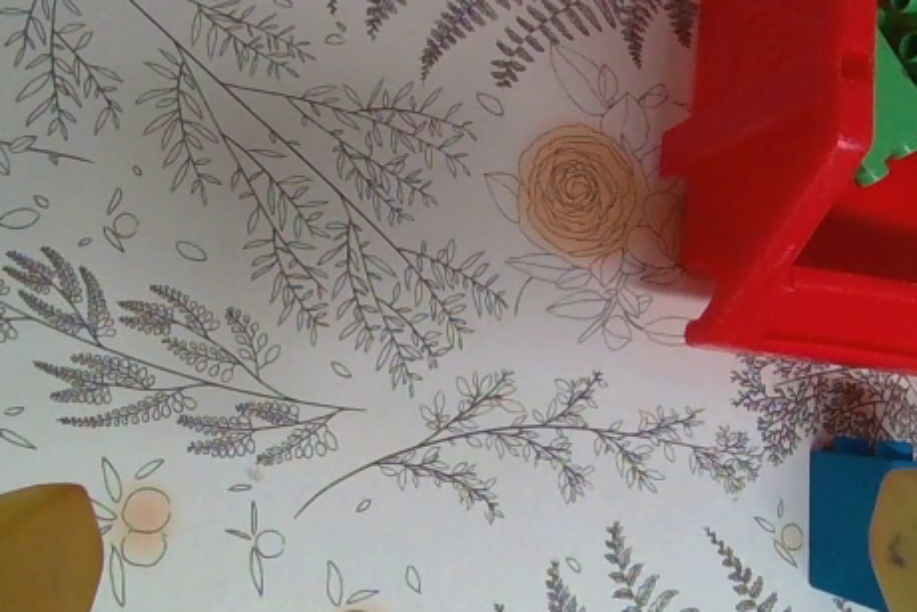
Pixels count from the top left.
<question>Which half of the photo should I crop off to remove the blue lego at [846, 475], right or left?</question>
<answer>right</answer>
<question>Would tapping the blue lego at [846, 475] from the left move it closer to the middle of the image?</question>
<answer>no</answer>
